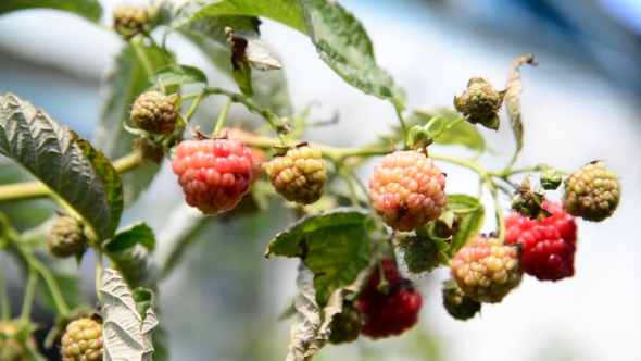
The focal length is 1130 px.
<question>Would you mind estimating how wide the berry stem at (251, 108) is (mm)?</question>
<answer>2 mm</answer>
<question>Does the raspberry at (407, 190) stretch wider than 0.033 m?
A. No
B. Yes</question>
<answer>A</answer>
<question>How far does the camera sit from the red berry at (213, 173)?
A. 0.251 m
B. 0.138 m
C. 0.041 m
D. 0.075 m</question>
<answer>A</answer>
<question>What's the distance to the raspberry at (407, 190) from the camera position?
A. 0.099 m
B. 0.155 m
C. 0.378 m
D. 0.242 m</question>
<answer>D</answer>
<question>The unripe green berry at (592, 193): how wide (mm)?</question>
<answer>13 mm</answer>
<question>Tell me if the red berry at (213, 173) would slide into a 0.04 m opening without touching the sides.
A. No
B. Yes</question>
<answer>B</answer>
